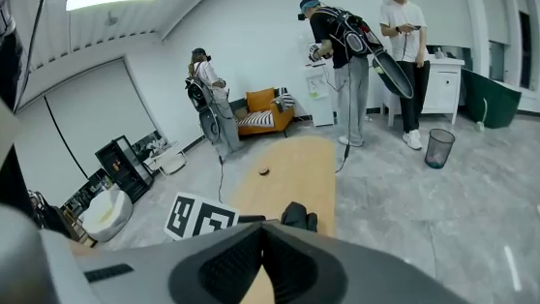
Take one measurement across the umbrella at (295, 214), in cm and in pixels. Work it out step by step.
Real size ≈ 10.7 cm
Edges: (284, 211), (317, 220)
Size in the image = sqrt((317 - 284)^2 + (220 - 211)^2) = 34 px
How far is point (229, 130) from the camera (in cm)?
202.5
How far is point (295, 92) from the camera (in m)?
2.140
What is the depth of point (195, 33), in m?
2.083
